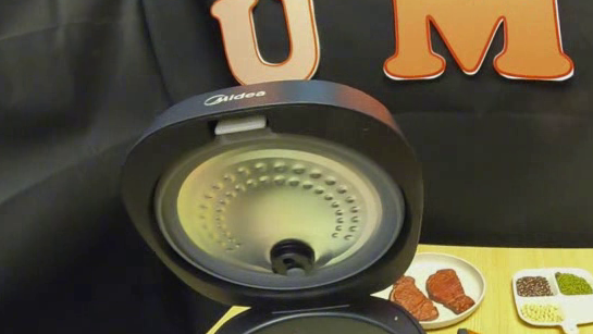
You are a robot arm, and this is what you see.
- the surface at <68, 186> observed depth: 65.6 cm
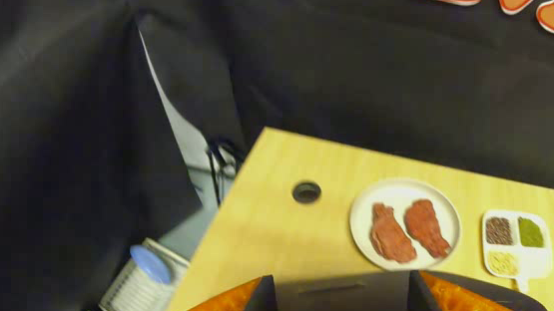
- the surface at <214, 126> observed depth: 102.7 cm
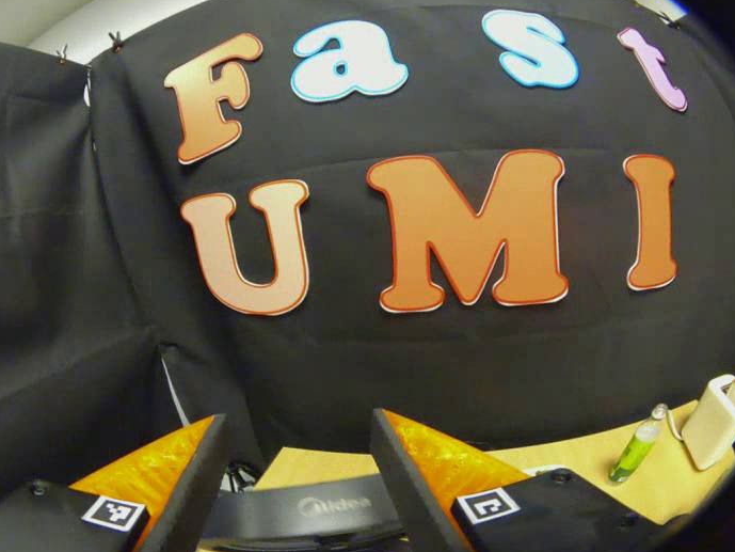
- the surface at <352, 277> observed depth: 64.3 cm
